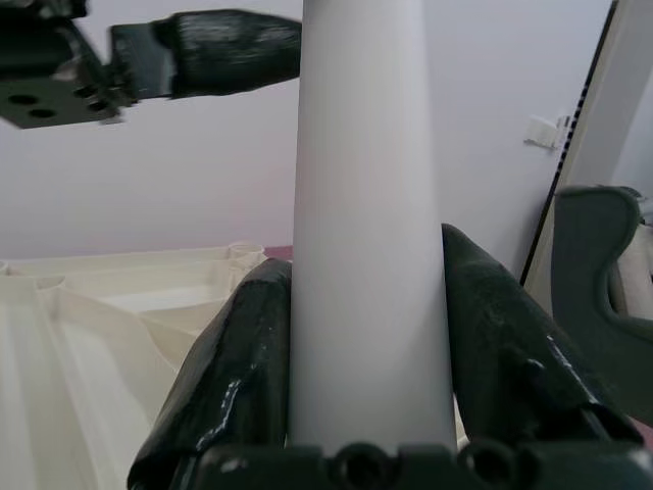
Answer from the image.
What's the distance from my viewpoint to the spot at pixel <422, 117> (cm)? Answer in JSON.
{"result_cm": 8.6}
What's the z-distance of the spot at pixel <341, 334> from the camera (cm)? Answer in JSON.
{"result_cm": 7.2}
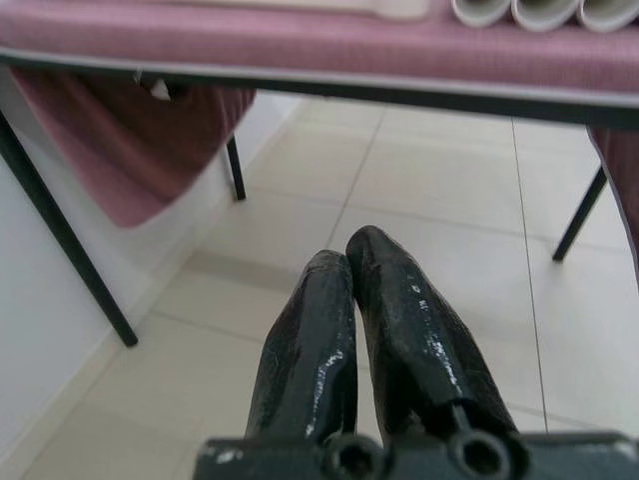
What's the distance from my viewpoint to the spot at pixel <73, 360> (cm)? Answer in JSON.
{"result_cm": 85.1}
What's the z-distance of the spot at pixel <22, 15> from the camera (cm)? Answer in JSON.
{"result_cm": 46.8}
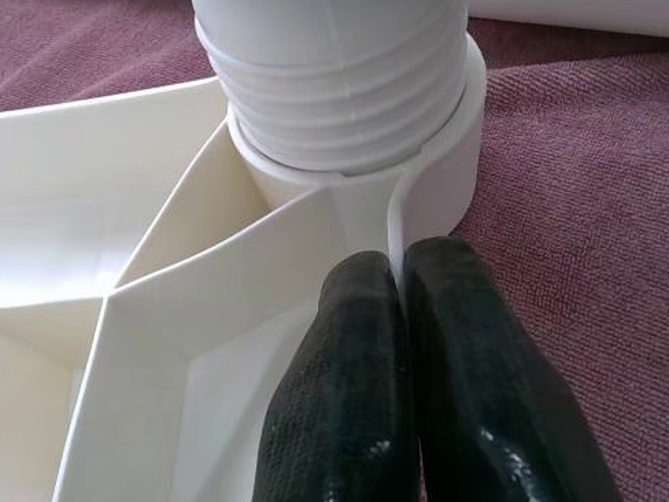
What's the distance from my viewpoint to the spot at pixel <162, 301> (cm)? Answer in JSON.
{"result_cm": 12.4}
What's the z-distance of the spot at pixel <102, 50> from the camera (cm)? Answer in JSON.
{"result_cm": 23.7}
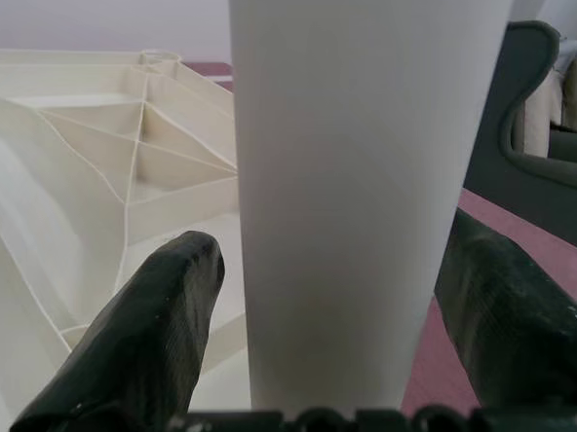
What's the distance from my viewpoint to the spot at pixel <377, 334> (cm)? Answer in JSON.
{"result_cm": 7.1}
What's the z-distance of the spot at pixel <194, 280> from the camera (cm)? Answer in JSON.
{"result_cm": 7.9}
